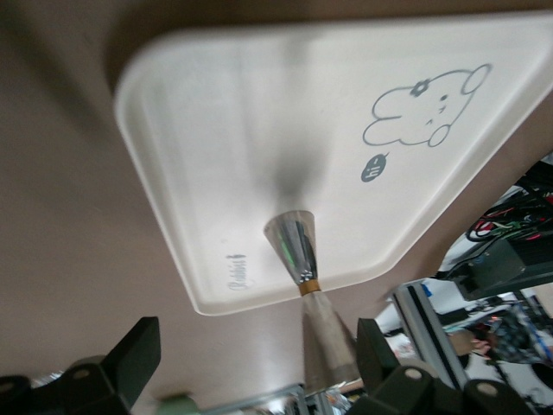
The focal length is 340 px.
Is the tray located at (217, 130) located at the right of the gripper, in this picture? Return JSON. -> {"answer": false}
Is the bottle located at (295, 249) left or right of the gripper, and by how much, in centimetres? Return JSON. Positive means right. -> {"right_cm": 2.2}
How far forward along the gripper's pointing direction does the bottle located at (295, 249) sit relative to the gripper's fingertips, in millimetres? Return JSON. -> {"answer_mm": 70}
